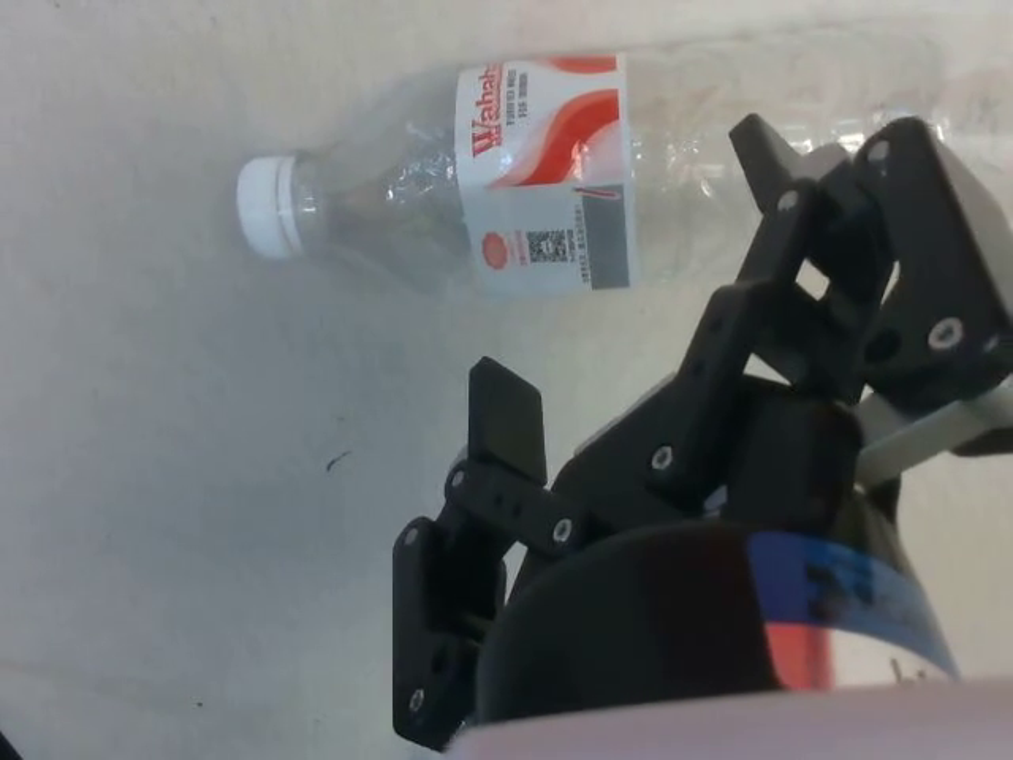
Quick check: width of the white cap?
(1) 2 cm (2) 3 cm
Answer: 1
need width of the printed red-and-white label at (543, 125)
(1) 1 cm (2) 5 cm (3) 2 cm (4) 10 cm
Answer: 2
